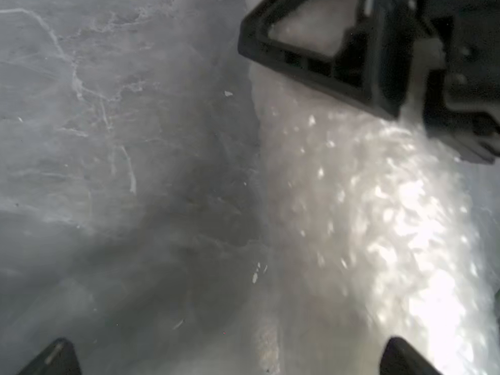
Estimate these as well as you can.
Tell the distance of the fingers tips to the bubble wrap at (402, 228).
2.5 inches away.

